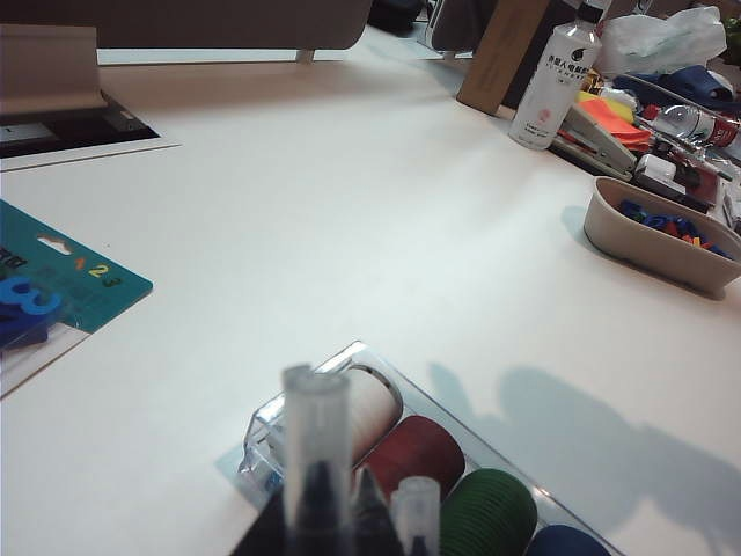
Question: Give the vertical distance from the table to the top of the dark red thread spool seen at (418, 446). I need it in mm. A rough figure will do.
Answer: Measured up from the table, the highest point of the dark red thread spool seen at (418, 446) is at 40 millimeters.

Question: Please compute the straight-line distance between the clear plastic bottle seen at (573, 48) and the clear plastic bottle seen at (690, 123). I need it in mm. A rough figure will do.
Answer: The distance of the clear plastic bottle seen at (573, 48) from the clear plastic bottle seen at (690, 123) is about 624 millimeters.

